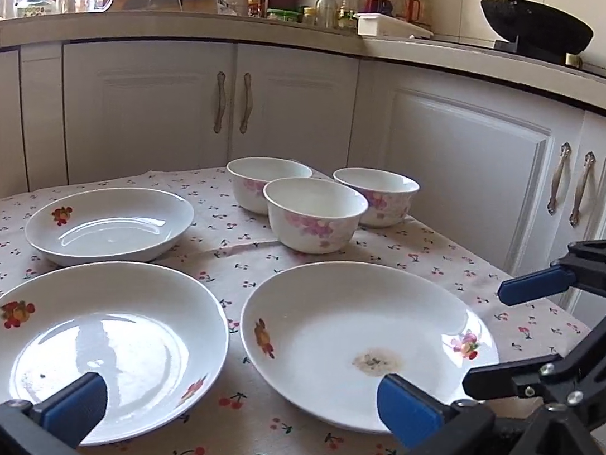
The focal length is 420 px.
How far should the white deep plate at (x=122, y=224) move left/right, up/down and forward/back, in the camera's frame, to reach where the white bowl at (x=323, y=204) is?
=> 0.232 m to the right, 0.022 m up, 0.004 m back.
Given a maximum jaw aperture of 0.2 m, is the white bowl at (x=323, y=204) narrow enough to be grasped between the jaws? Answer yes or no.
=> Yes.
